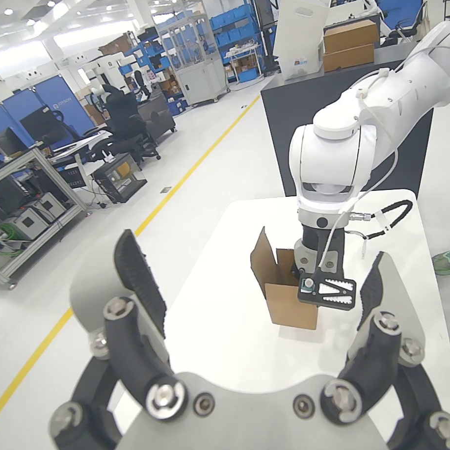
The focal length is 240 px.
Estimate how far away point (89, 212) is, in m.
2.932
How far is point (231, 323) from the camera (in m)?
0.533
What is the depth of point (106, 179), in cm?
265.7
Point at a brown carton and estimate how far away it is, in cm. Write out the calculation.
Pixel: (362, 32)
Edges: (324, 41), (377, 29)
Size in pixels = √((377 − 324)² + (41 − 29)²) = 54 px
True size ≈ 20.8 cm
Distance from the camera = focal length × true size / size in pixels = 240 × 20.8 / 54 = 92.4 cm
